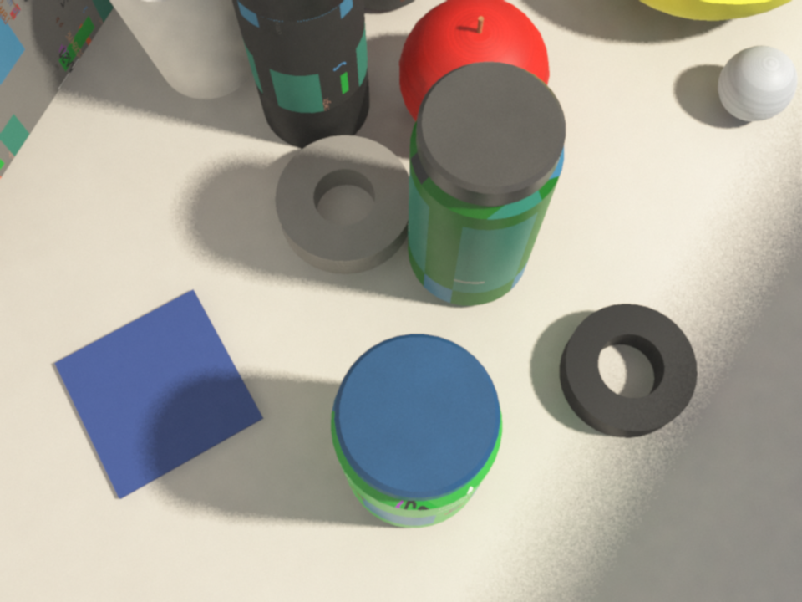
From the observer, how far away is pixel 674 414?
0.426m

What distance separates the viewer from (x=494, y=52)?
0.430 m

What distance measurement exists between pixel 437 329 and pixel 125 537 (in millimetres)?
182

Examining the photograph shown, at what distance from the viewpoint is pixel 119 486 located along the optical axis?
431 mm

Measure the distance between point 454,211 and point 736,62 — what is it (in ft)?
0.709

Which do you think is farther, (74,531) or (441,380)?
(74,531)

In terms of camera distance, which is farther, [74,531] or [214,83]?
[214,83]

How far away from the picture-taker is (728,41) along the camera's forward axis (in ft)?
1.686

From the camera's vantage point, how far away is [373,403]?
13.08 inches

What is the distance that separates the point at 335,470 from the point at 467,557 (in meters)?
0.076

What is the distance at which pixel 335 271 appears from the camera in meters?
0.465

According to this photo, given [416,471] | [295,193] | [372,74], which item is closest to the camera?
[416,471]

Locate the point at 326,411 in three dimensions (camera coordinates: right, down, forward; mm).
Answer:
(-37, 55, 445)

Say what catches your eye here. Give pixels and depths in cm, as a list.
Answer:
- jar (481, 179): 33.7 cm
- tile (157, 393): 44.5 cm

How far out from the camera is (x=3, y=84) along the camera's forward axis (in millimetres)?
456

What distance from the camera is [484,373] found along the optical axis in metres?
0.336

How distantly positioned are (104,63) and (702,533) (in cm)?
40.6

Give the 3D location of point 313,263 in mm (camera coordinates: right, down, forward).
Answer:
(-45, -19, 465)
